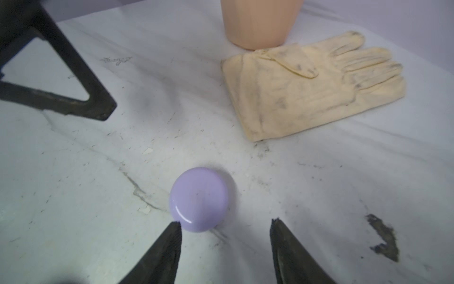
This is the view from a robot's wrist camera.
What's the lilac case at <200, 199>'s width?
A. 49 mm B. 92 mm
A
